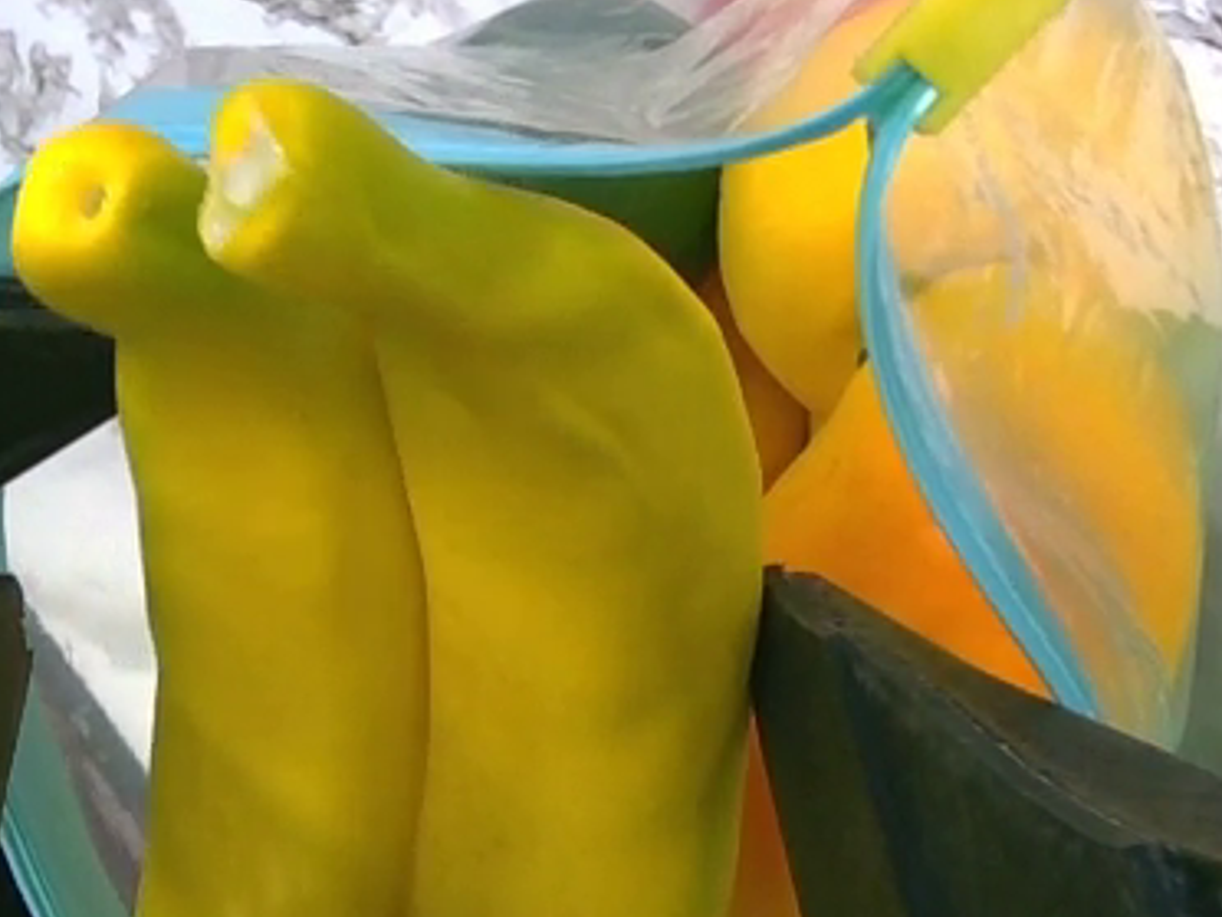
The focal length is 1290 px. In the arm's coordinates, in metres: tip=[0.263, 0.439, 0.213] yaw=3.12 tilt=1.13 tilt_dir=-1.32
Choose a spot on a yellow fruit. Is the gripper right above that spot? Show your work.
Yellow fruit: pixel (277, 524)
Where the gripper would land: (393, 605)
Offset right in the image ≈ 0.010 m (as if seen from straight overhead; perspective puts the point's pixel left of the landing spot)
Offset up in the image ≈ 0.005 m
Image right, in the arm's axes = (cos(yaw), sin(yaw)) = (cos(3.12), sin(3.12)) = (-1.000, 0.022)
Image up, in the arm's axes = (-sin(yaw), cos(yaw)) = (-0.022, -1.000)
Move = offset right × image right + offset up × image up = 0.010 × (-1.000, 0.022) + 0.005 × (-0.022, -1.000) = (-0.010, -0.005) m
New position = tip + move = (0.263, 0.439) + (-0.010, -0.005) = (0.253, 0.434) m
Length of the move = √((-0.010)² + (-0.005)²) = 0.011 m
Lined up (within 0.02 m)? 0.011 < 0.02, so yes
